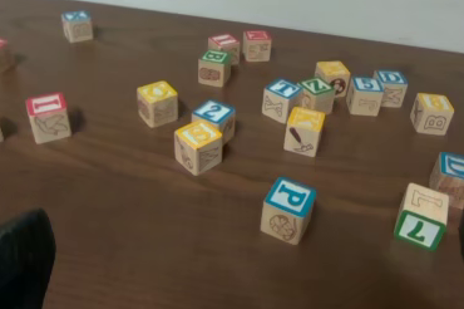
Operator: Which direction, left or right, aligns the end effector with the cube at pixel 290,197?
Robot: right
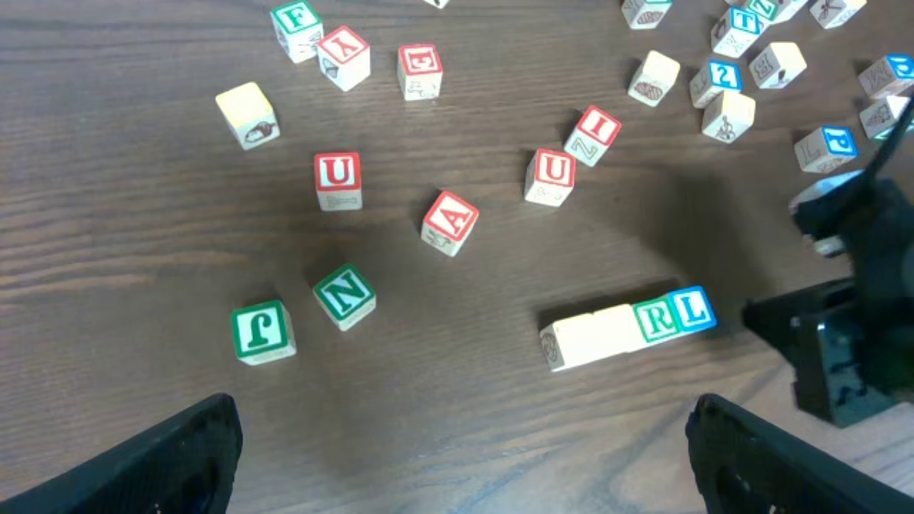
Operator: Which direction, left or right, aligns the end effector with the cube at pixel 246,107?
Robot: left
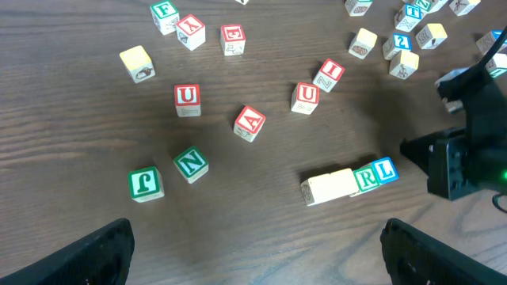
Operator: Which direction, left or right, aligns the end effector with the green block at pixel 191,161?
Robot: left
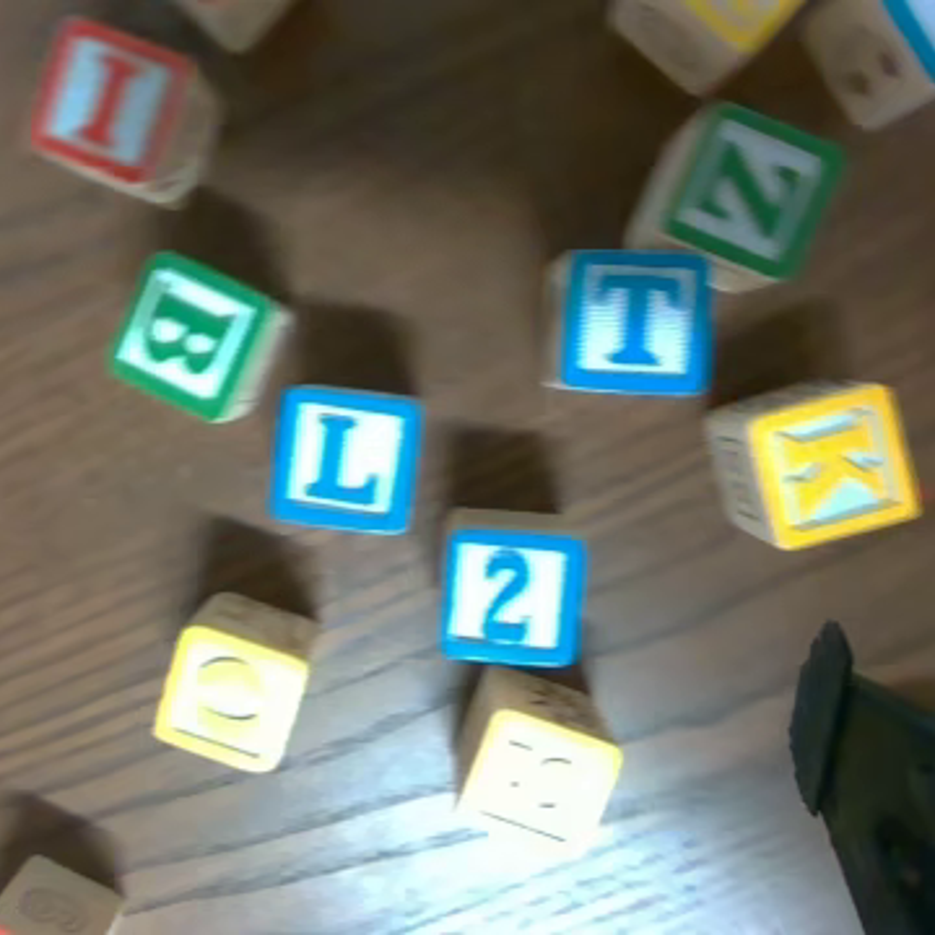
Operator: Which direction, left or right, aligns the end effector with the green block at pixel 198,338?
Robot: left
